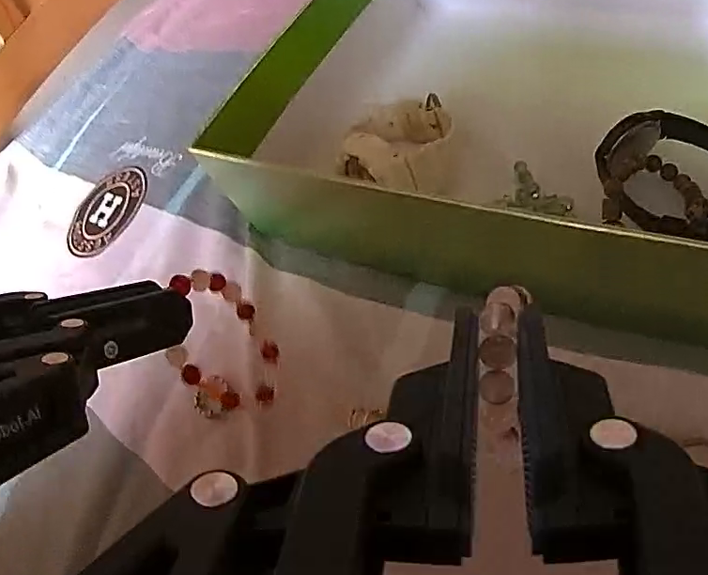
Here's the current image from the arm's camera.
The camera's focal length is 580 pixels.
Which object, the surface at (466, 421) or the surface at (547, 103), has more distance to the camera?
The surface at (547, 103)

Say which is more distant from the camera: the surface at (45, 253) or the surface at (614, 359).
The surface at (45, 253)

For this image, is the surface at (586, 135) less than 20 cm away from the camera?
No

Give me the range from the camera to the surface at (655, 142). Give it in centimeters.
22.0 cm

